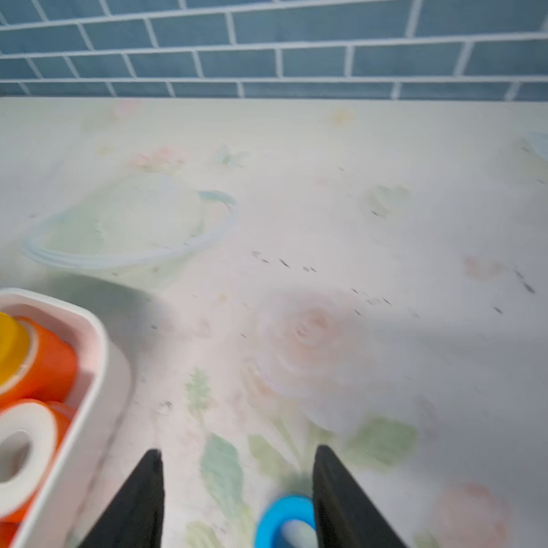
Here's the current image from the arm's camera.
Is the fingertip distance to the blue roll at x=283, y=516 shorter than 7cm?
No
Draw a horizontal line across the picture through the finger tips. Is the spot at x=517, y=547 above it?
No
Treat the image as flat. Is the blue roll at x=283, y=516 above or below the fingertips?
Below
